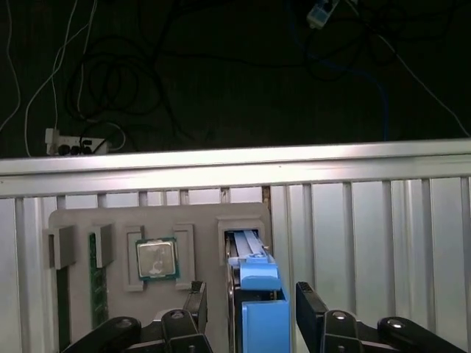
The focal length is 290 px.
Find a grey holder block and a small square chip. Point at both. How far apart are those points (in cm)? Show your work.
Grey holder block: at (184, 234), depth ≈ 26.6 cm
Small square chip: at (157, 261), depth ≈ 26.2 cm
Offset across the image ≈ 3.3 cm
Depth offset = 26.6 - 26.2 = 0.4 cm
Straight-line distance = √(offset across the image² + depth offset²) = √(3.3² + 0.4²) = 3.3 cm
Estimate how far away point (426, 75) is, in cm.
113.2
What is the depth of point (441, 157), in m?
0.288
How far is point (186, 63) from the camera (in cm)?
111.1
